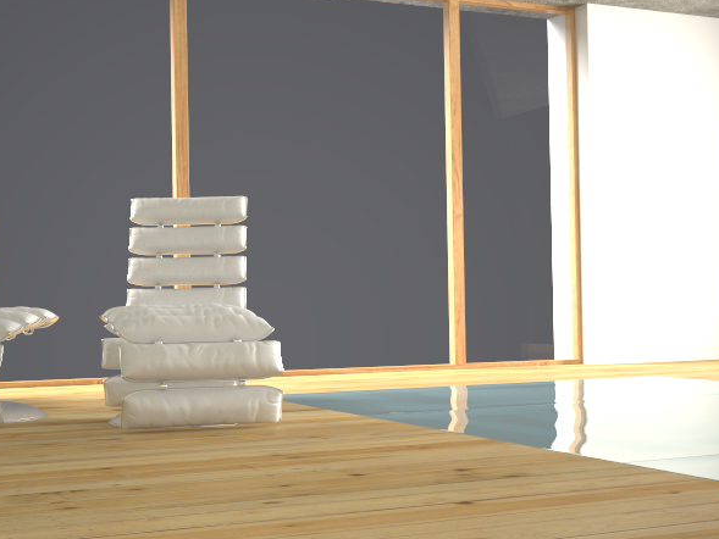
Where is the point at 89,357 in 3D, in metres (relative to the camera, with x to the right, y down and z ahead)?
(-1.52, 0.50, 6.00)

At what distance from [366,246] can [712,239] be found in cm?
270

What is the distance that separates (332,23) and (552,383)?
266 centimetres

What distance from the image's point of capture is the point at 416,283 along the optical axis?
23.0 ft

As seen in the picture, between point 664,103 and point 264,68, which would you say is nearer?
point 264,68

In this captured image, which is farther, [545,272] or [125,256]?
[545,272]

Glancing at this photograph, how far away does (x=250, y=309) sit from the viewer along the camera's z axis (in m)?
6.47

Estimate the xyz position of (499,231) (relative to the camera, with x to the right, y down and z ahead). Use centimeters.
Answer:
(93, -25, 732)

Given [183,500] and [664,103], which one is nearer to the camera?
[183,500]

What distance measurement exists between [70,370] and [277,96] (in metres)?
2.08

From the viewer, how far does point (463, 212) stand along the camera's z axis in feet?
23.6

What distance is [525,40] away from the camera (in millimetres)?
7473

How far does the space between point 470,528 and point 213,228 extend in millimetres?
3336

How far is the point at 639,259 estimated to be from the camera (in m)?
7.66

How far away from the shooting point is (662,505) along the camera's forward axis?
88.8 inches

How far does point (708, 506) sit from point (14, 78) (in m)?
4.72

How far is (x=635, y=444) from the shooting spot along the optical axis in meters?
3.23

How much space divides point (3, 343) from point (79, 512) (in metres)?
3.87

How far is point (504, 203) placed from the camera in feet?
24.1

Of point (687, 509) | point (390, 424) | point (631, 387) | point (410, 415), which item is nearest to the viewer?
point (687, 509)

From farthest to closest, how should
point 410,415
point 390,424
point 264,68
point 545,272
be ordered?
point 545,272 → point 264,68 → point 410,415 → point 390,424

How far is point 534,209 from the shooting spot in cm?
745

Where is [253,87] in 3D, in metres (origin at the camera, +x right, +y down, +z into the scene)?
(-0.64, -1.10, 6.54)
